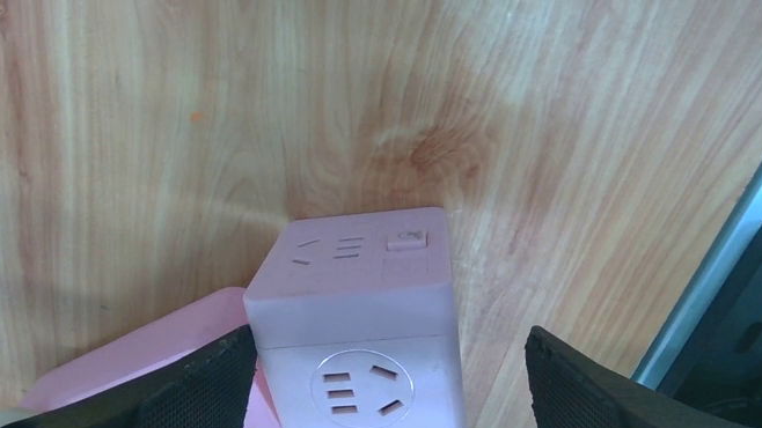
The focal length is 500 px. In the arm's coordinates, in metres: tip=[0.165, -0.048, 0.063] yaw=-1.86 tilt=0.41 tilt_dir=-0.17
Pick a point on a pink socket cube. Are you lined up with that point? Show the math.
Pink socket cube: pixel (359, 336)
Where the gripper would land: (391, 340)
Offset right in the image ≈ -0.007 m
Offset up in the image ≈ 0.007 m
Image right, in the arm's axes = (cos(yaw), sin(yaw)) = (cos(-1.86), sin(-1.86)) = (-0.285, -0.958)
Image up, in the arm's axes = (-sin(yaw), cos(yaw)) = (0.958, -0.285)
Move = offset right * image right + offset up * image up = -0.007 * (-0.285, -0.958) + 0.007 * (0.958, -0.285) = (0.009, 0.005) m
New position = tip + move = (0.165, -0.048) + (0.009, 0.005) = (0.174, -0.043) m
Distance to move = sqrt(0.009^2 + 0.005^2) = 0.010 m
Lined up (within 0.02 m)? 0.010 < 0.02, so yes
